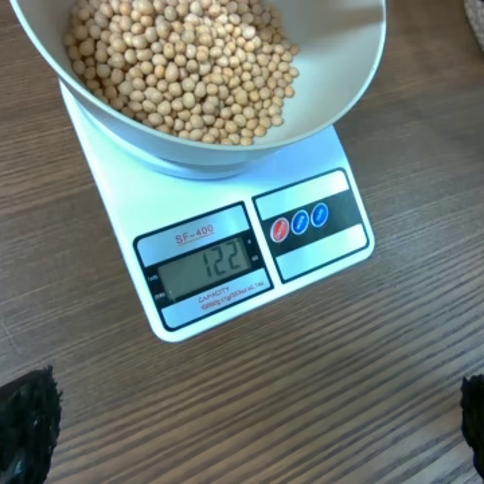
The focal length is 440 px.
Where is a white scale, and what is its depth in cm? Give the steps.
Position in the image: (233, 235)
Endpoints: (110, 218), (335, 132)
Size in pixels = √((335 − 110)² + (218 − 132)²) = 241 px
True size ≈ 15.0 cm
Depth = focal length × true size / size in pixels = 440 × 15.0 / 241 = 27.4 cm
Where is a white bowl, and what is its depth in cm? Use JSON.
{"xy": [338, 27], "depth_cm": 23.9}
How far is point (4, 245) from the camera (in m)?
0.235
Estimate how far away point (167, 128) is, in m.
0.220
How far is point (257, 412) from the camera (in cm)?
26.1
